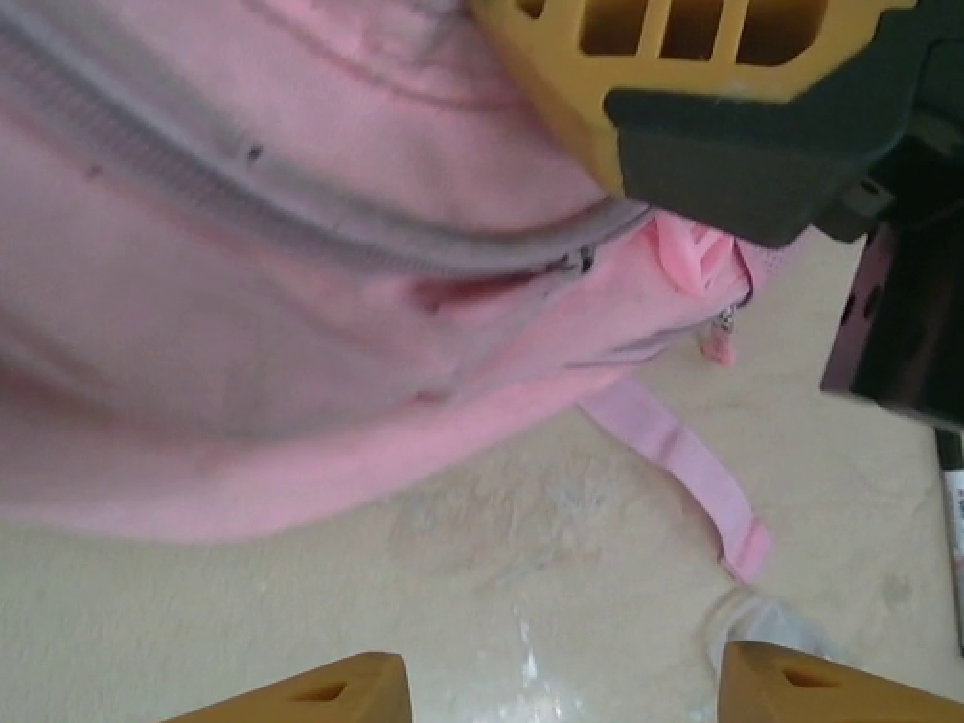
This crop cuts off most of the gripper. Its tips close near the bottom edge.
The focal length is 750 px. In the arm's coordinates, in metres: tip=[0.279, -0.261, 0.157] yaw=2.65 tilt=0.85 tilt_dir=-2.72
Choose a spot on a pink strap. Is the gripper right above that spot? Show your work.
Pink strap: at (625, 409)
Spot straight below the gripper: (278, 608)
Offset right in the image ≈ 0.124 m
Offset up in the image ≈ 0.070 m
Image right, in the arm's axes = (cos(yaw), sin(yaw)) = (cos(2.65), sin(2.65)) = (-0.882, 0.472)
Image up, in the arm's axes = (-sin(yaw), cos(yaw)) = (-0.472, -0.882)
Move = offset right × image right + offset up × image up = 0.124 × (-0.882, 0.472) + 0.070 × (-0.472, -0.882) = (-0.142, -0.003) m
Goal = tip + move = (0.279, -0.261) + (-0.142, -0.003) = (0.137, -0.264) m
Distance to move = √((-0.142)² + (-0.003)²) = 0.142 m
Lined up (within 0.02 m)? 0.142 ≥ 0.02, so no
